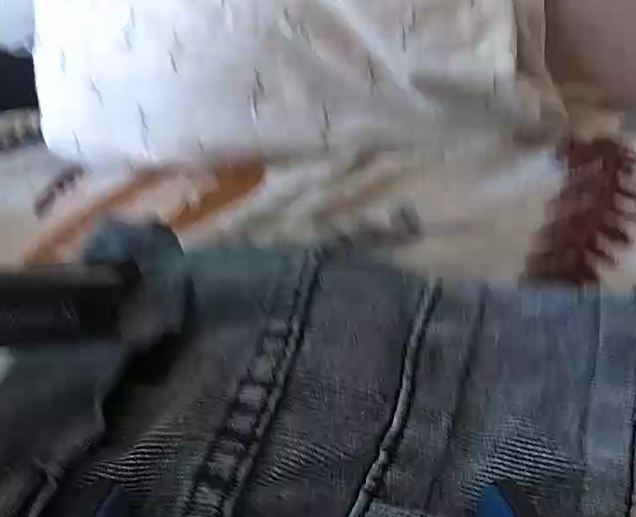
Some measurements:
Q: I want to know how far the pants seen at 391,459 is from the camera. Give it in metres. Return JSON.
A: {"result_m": 0.113}
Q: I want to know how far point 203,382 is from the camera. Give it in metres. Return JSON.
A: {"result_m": 0.133}
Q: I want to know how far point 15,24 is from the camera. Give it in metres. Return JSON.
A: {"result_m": 0.811}
